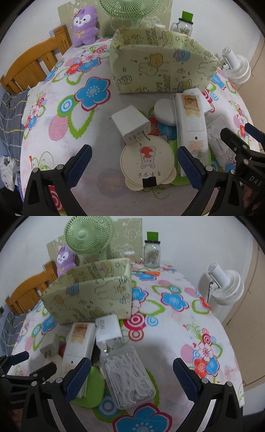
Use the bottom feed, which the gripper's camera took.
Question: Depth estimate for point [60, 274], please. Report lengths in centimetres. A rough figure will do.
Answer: around 40 centimetres

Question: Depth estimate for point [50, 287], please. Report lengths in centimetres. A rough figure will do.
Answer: around 17 centimetres

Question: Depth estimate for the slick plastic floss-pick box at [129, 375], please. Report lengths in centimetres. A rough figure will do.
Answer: around 13 centimetres

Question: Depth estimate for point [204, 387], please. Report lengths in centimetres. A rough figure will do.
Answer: around 5 centimetres

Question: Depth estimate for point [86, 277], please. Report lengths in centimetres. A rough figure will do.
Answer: around 26 centimetres

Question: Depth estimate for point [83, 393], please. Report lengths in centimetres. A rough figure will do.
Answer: around 12 centimetres

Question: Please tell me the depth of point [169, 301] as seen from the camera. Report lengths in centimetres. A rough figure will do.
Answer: around 25 centimetres

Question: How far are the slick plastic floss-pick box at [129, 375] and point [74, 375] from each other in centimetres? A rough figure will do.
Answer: around 8 centimetres

